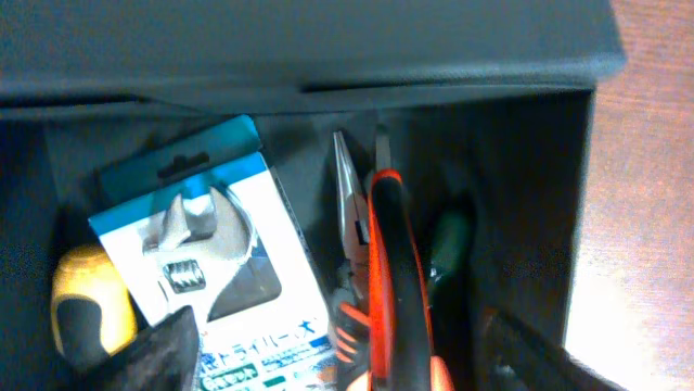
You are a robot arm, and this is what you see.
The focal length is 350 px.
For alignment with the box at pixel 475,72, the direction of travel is right.
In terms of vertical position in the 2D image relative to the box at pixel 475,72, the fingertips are further down.
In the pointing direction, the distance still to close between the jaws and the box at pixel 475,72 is 1.2 cm.
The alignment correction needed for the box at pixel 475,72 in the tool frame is 3.0 cm right and 6.3 cm up.
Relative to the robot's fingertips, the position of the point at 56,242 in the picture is higher.
